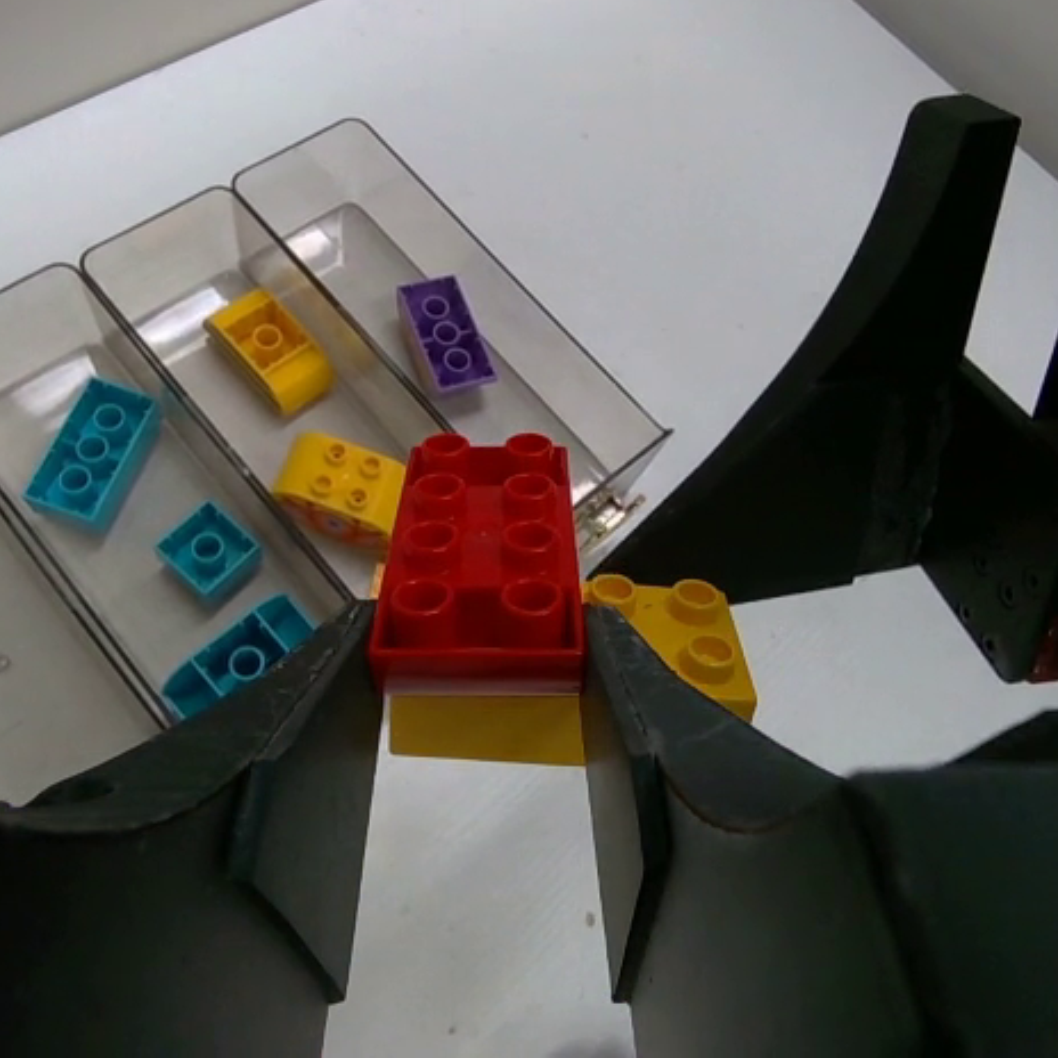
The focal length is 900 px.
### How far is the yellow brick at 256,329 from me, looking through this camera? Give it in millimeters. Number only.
424

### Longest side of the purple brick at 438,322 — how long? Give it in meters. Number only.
0.060

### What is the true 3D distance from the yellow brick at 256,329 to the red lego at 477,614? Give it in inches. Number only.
13.0

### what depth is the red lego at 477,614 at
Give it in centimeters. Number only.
13.4

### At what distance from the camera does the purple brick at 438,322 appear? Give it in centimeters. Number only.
44.8

